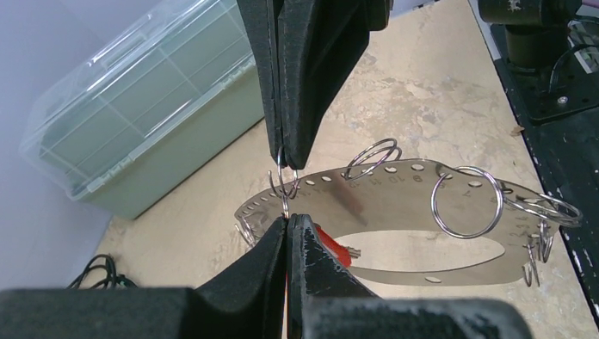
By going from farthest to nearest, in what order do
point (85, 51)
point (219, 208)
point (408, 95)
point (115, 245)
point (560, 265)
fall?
point (85, 51)
point (115, 245)
point (219, 208)
point (408, 95)
point (560, 265)

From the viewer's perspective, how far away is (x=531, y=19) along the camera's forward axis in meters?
0.35

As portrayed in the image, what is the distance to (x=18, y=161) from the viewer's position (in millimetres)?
640

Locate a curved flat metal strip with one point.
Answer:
[392, 187]

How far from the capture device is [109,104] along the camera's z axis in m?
0.55

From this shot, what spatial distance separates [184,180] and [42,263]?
0.27 meters

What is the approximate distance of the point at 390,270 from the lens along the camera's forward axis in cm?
38.6

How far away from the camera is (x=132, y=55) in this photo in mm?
549

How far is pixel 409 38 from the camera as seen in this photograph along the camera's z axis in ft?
2.00

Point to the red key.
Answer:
(334, 251)

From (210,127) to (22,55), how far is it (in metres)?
0.39

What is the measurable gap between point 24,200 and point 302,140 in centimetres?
67.6

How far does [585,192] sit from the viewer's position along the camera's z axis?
0.34 metres

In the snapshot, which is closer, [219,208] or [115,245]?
[219,208]

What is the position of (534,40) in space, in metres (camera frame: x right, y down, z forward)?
(0.255, -0.139, 0.384)

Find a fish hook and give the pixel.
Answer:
[285,185]

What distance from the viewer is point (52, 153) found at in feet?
1.82

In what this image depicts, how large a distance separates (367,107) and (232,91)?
215mm

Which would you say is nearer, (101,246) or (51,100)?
(51,100)

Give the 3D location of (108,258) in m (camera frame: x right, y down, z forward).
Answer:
(-0.318, 0.148, 0.627)
